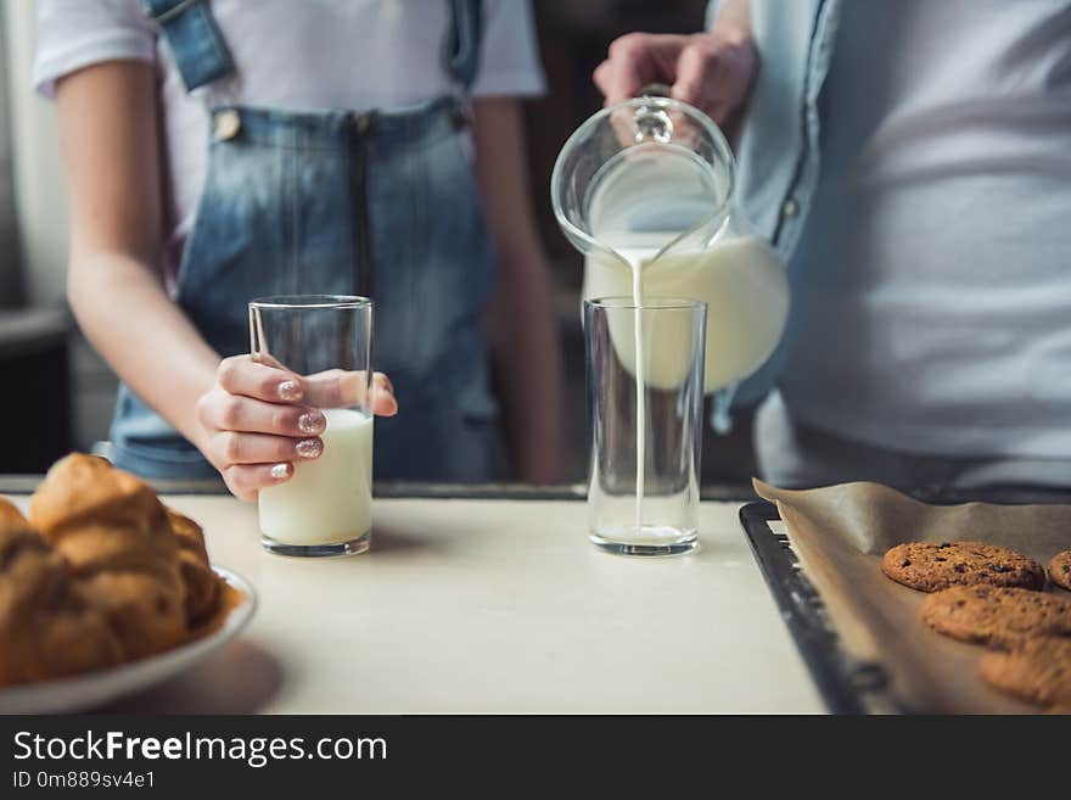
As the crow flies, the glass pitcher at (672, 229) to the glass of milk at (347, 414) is 22.4 centimeters.
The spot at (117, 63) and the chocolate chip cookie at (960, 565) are 65.3 centimeters apart.
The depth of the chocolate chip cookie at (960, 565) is 90.3 centimeters.
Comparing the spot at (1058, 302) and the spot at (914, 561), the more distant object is the spot at (1058, 302).
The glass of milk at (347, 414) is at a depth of 100.4 centimeters.
